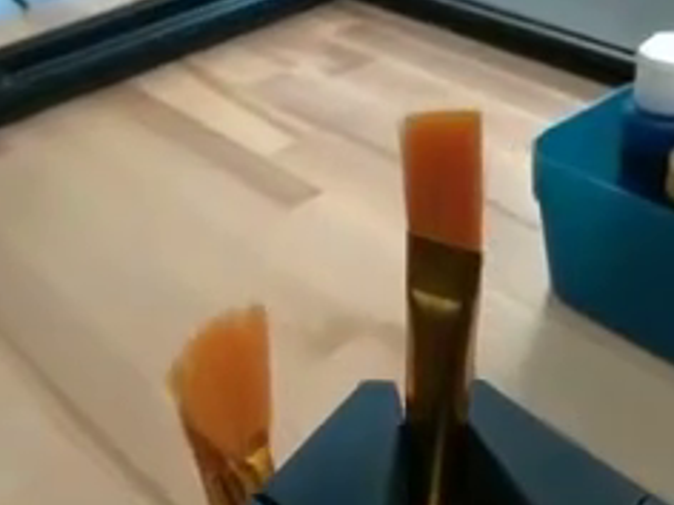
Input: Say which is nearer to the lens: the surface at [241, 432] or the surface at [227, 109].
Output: The surface at [241, 432]
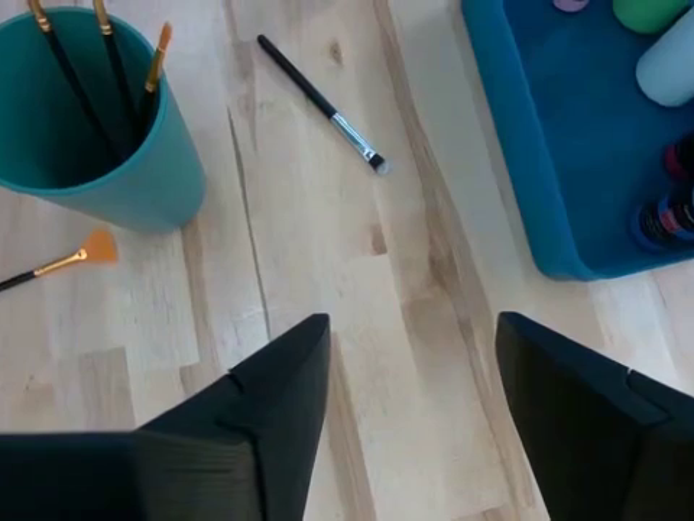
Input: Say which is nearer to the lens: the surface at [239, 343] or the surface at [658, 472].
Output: The surface at [658, 472]
